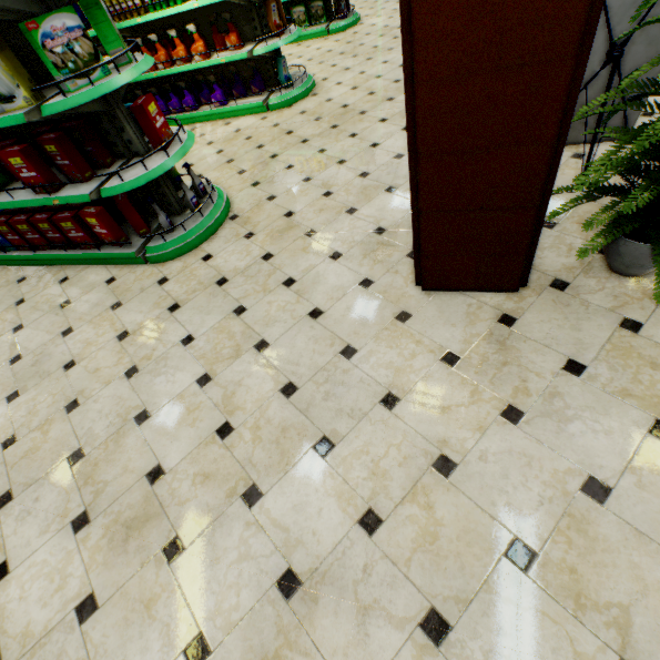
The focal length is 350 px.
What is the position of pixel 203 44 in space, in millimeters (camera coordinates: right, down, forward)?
(-1750, -3952, 5048)

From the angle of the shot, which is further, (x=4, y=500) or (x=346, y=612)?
(x=4, y=500)

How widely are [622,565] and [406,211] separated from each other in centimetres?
265

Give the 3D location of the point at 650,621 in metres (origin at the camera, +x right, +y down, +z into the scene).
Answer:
(1.14, 1.03, 1.21)

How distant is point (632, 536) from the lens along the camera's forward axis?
4.50 feet

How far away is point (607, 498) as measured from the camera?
1468 millimetres

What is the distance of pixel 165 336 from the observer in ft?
9.05

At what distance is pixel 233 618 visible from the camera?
1506 millimetres

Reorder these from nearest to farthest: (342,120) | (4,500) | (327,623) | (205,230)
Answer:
(327,623), (4,500), (205,230), (342,120)

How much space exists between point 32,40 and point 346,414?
311 cm

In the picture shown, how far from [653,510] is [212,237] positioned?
12.0 ft

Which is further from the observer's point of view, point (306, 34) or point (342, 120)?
point (306, 34)

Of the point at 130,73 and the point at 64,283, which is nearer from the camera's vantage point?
the point at 130,73

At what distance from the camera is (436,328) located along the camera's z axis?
223 cm

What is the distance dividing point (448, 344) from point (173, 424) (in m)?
1.77

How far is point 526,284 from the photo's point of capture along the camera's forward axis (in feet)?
7.39

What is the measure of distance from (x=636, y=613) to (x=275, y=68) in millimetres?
6840

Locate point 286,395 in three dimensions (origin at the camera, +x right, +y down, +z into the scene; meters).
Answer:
(-0.26, 0.40, 2.16)

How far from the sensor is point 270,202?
3.71 meters

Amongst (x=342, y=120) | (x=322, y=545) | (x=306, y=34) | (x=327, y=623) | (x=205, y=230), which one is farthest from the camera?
(x=306, y=34)

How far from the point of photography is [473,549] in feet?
4.80

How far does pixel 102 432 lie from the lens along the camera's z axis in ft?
7.57

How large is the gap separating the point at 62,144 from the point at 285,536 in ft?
11.0
